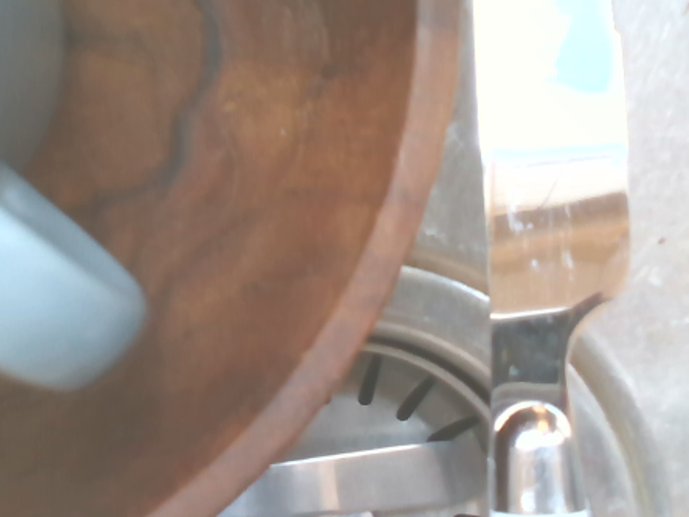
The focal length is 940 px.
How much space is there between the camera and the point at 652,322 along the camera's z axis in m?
0.164

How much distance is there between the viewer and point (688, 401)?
0.540ft

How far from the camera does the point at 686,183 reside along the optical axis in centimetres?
16.4

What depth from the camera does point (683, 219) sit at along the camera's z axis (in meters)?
0.164

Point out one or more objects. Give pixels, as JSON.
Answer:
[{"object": "knife", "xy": [548, 168]}]
